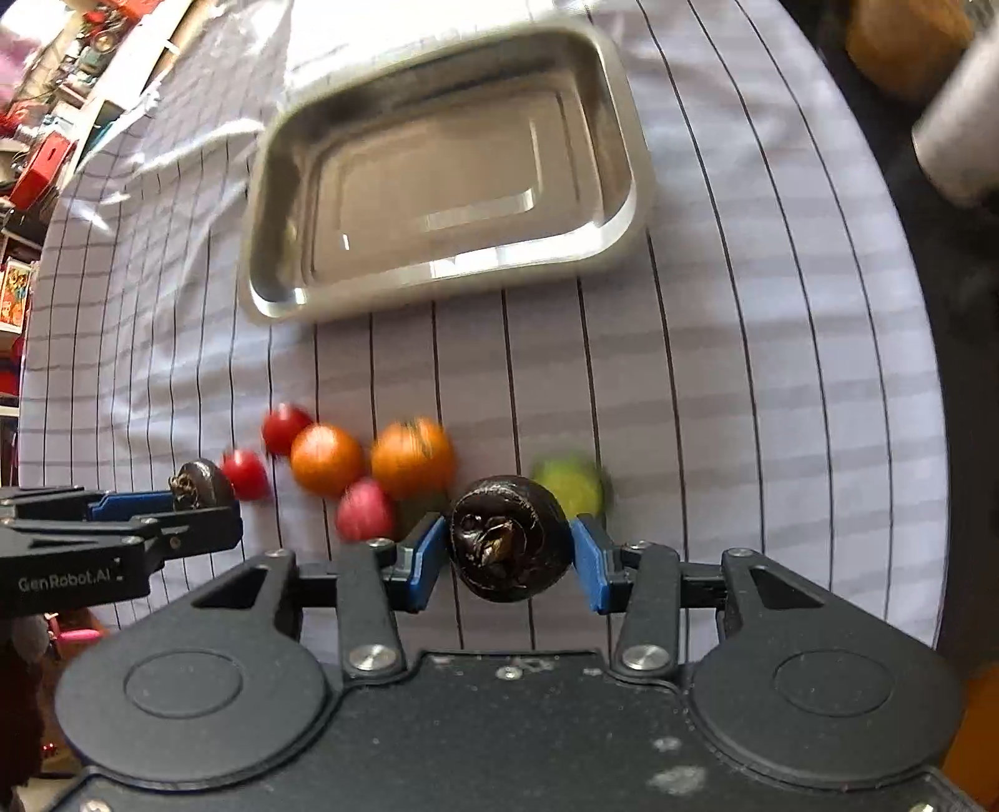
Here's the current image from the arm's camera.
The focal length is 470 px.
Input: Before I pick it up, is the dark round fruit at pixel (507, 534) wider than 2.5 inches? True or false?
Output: False.
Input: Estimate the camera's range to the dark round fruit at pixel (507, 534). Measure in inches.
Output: 4.9 inches.
